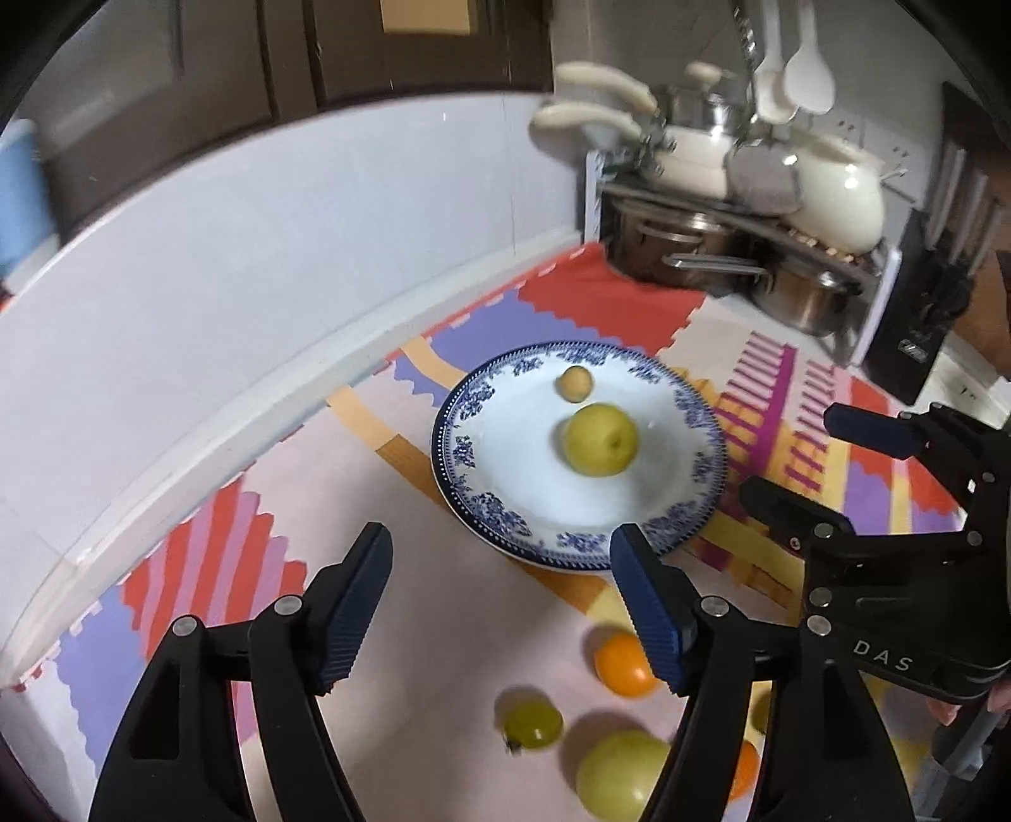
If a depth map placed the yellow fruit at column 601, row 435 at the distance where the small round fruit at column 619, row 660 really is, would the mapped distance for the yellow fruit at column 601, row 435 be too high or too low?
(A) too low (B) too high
A
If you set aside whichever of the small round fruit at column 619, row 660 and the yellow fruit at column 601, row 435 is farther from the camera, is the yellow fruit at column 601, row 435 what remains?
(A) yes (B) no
B
